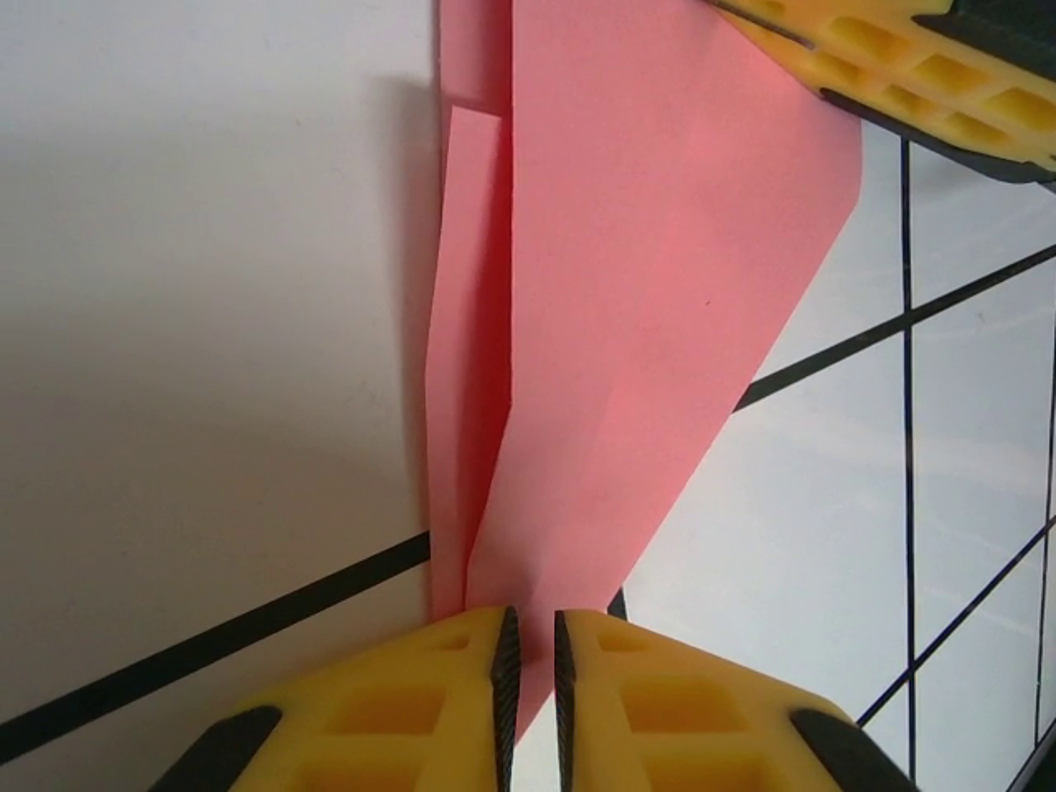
Please, the length of the pink paper at 467,362 (cm)?
Answer: 6.0 centimeters.
For my lab report, what is the width of the pink paper at 467,362 (cm)?
Answer: 1.1 centimeters.
What's farther from the viewpoint: the pink paper at 467,362 or the partly pink-red paper sheet at 687,182?
Answer: The partly pink-red paper sheet.
